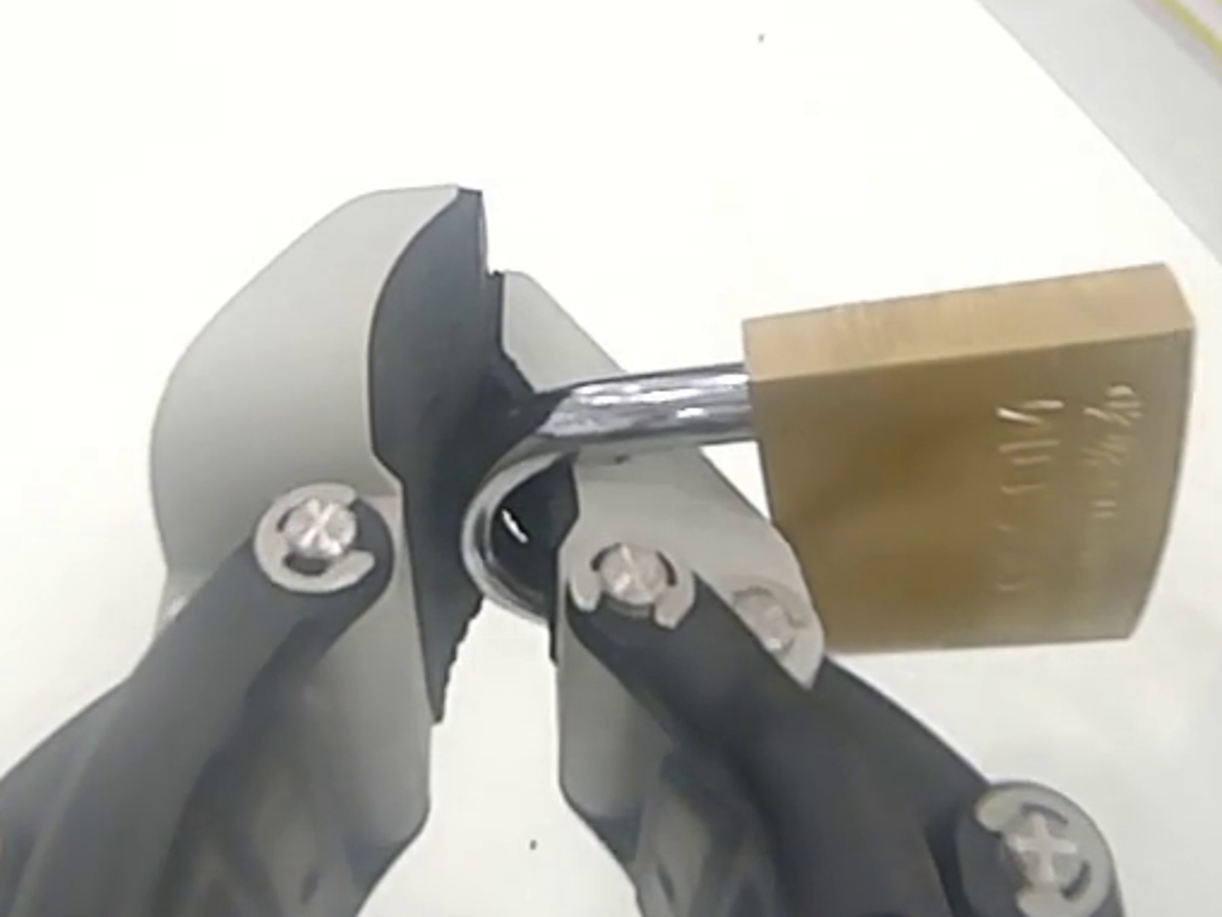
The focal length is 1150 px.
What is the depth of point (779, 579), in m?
0.095
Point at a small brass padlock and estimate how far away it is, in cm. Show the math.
Location: (971, 464)
Opposite edges: (769, 499), (1183, 444)
Span in the image = √((1183 − 769)² + (499 − 444)²) = 418 px
Physical span ≈ 3.8 cm
Depth = focal length × physical span ÷ span in the image = 1150 × 3.8 ÷ 418 = 10.5 cm
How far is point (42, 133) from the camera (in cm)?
32.8
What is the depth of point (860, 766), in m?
0.077
